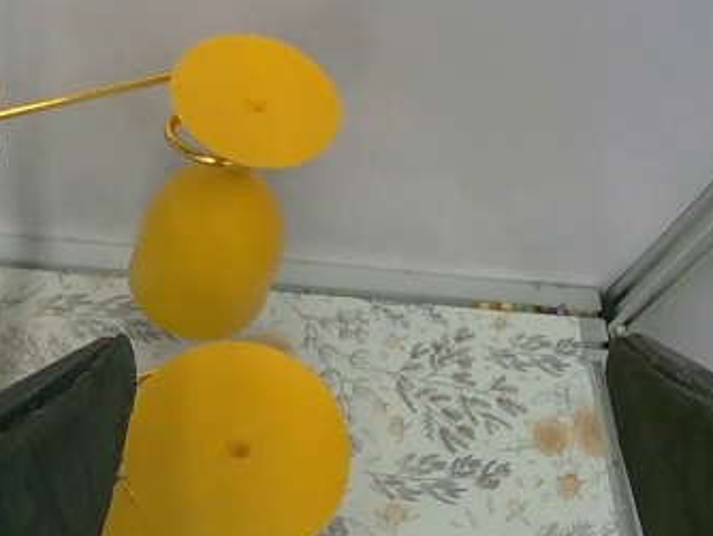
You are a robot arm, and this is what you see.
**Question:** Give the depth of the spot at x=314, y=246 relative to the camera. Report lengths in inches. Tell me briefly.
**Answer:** The spot at x=314, y=246 is at a depth of 26.0 inches.

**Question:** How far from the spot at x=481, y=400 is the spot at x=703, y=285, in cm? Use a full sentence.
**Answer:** The segment joining the spot at x=703, y=285 and the spot at x=481, y=400 has a length of 19.8 centimetres.

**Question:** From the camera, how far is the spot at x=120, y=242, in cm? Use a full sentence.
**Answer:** The estimated depth of the spot at x=120, y=242 from the camera is 63.7 centimetres.

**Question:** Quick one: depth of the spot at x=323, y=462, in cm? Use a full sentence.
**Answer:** Along the camera's viewing axis, the spot at x=323, y=462 is 28.1 centimetres out.

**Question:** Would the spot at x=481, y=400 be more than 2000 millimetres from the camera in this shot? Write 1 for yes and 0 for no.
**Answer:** 0

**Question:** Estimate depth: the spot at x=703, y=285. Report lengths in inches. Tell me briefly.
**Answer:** The spot at x=703, y=285 sits 25.5 inches from the camera.

